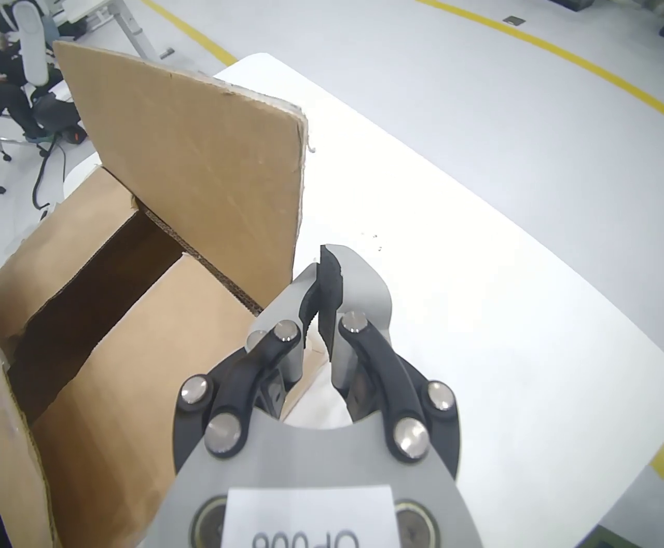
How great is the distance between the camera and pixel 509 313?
0.273 meters

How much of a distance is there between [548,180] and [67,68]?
1445 mm

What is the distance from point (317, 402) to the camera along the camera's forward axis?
0.904 feet

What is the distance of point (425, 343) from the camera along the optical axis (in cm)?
28.0

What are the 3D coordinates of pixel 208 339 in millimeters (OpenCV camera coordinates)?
(-77, 49, 167)

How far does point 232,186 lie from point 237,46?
8.155ft

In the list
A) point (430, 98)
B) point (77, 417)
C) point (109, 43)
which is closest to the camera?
point (77, 417)

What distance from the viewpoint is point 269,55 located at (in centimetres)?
57.9

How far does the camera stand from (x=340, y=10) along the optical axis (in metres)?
1.801

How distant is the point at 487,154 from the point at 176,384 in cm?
139.5

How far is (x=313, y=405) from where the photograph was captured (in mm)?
275

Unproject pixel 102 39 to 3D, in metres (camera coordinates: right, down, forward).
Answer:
(-2.480, -2.574, 2.479)

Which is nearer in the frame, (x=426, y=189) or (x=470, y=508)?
(x=470, y=508)

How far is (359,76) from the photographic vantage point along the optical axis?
144.4 centimetres

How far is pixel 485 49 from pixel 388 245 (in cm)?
188.4

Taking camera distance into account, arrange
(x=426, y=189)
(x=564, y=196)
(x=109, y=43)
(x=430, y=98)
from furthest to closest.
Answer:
(x=109, y=43), (x=430, y=98), (x=564, y=196), (x=426, y=189)

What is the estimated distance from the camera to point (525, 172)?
1.028 m

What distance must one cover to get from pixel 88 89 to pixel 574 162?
5.168 ft

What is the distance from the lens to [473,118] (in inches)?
46.61

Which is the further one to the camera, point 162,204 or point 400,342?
point 400,342

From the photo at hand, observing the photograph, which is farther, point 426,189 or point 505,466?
point 426,189

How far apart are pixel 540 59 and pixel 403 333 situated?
199.4 cm

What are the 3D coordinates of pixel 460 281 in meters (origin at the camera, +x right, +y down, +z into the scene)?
(0.169, 0.018, 0.299)
